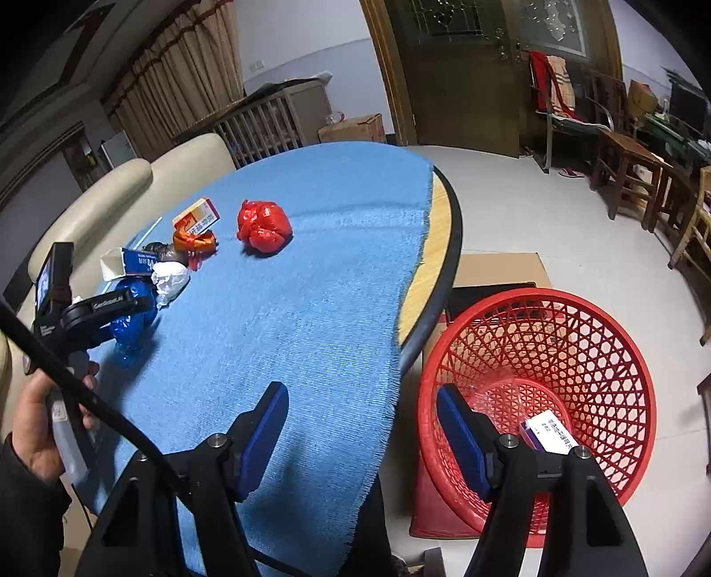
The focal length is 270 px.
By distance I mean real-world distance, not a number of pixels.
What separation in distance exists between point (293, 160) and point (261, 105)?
1.687m

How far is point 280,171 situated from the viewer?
0.522 metres

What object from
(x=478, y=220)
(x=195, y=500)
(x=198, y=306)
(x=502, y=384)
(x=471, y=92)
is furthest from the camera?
(x=471, y=92)

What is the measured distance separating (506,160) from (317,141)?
1.549m

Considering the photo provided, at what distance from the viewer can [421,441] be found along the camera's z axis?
0.593ft

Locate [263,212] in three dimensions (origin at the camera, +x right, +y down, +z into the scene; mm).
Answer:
(-108, -112, 279)

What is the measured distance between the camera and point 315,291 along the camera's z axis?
0.237 meters

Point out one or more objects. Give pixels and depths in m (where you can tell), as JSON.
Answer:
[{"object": "blue bag", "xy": [133, 318], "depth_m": 0.238}, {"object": "white-and-purple small box", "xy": [551, 433], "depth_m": 0.229}, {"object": "red lattice plastic basket", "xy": [622, 355]}]

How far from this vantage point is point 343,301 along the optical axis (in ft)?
0.727

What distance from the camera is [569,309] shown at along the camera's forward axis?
23.0cm

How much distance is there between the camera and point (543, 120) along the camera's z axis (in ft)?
4.165

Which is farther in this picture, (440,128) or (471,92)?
(440,128)

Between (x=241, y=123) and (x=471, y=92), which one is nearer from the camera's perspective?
(x=471, y=92)

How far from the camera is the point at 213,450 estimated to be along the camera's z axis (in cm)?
6.7

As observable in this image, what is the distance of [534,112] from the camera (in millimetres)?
1429

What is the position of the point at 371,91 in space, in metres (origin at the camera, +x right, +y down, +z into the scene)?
(0.107, -1.974, 1.843)

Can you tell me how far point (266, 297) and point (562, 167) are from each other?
7.746 feet

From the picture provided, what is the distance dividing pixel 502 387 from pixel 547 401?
0.069 metres
